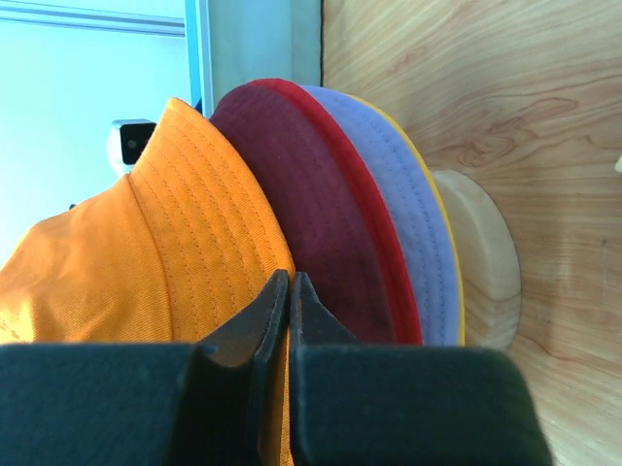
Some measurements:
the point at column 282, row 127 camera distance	16.3 centimeters.
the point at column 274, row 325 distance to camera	9.0 centimeters.
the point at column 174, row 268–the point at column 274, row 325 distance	7.7 centimeters.
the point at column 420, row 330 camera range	14.4 centimeters.
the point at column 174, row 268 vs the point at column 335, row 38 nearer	The point at column 174, row 268.
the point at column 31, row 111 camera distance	78.8 centimeters.
